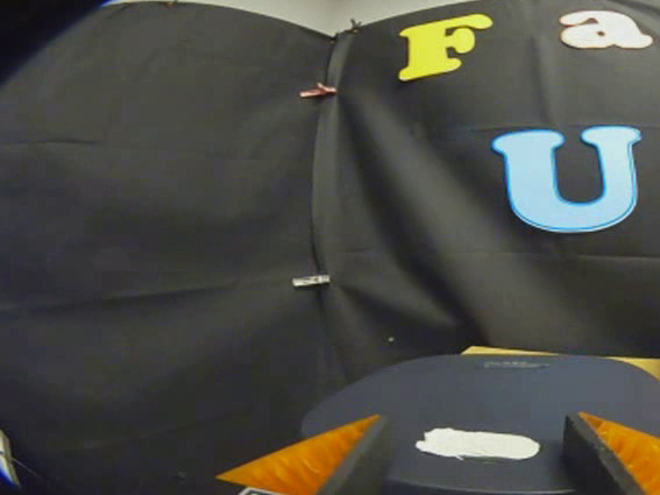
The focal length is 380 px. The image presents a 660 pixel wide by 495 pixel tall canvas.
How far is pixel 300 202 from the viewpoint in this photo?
1077 millimetres

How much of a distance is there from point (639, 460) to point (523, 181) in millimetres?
786

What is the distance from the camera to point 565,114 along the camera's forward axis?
2.173 feet

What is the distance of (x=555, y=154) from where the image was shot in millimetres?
685

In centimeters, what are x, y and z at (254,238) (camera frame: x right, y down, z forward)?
(-20.9, -3.1, 100.0)

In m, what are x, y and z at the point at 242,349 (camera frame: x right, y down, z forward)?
(-0.251, 0.294, 0.955)

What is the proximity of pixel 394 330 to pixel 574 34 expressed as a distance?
3.349 feet

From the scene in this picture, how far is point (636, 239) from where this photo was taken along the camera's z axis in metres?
0.572

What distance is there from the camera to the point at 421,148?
89.6cm

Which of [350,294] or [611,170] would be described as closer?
[611,170]

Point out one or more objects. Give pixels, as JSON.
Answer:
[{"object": "rice cooker", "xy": [498, 421]}]

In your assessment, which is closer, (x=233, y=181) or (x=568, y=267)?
(x=568, y=267)

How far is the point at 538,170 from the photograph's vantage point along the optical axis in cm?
71.2

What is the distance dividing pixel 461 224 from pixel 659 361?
1.877ft

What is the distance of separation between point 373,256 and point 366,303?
0.493 feet

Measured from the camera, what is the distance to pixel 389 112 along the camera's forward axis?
0.953 metres

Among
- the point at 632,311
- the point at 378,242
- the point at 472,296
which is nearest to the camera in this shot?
the point at 632,311

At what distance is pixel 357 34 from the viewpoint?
1020 mm
